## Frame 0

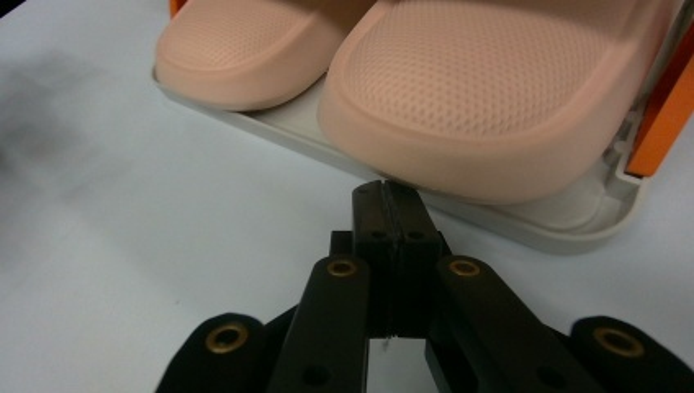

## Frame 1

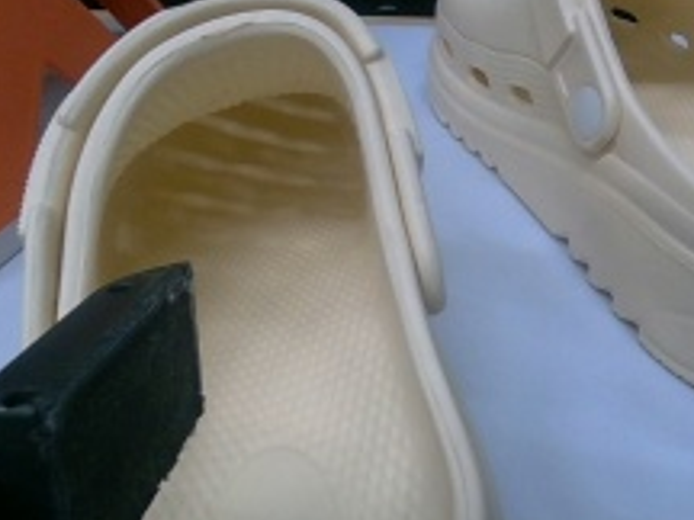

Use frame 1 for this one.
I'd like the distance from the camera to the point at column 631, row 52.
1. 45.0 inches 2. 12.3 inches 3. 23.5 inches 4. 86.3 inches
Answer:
2.
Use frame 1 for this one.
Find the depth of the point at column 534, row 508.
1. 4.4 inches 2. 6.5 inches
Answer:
2.
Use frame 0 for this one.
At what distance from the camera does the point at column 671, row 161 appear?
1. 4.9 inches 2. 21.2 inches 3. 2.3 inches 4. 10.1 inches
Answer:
1.
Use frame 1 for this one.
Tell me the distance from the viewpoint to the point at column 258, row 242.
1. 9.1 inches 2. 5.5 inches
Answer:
1.
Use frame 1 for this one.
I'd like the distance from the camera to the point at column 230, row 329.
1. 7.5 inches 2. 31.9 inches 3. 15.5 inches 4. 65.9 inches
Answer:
1.
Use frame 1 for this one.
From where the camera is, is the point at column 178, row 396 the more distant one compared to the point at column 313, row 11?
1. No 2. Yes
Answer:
1.
